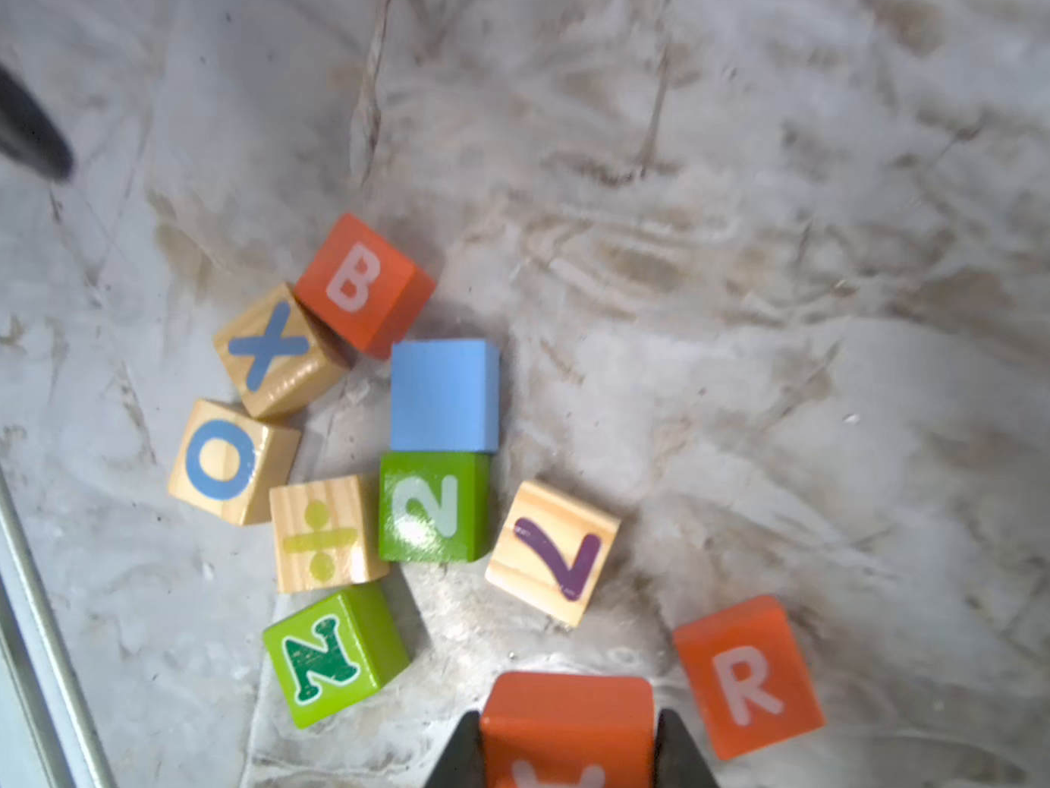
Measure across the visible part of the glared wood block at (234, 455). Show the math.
True size ~ 3.0 cm
Endpoints: (215, 514), (248, 417)
Apparent size = sqrt((248 - 215)**2 + (514 - 417)**2) = 102 px
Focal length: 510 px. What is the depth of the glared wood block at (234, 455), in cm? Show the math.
Distance from the camera = focal length * true size / apparent size = 510 * 3.0 / 102 = 15.0 cm
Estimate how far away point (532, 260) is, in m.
0.160
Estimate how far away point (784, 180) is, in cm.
15.0
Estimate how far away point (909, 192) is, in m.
0.145
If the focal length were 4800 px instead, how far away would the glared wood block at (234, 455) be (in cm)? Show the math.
Distance from the camera = focal length * true size / apparent size = 4800 * 3.0 / 102 = 141.2 cm
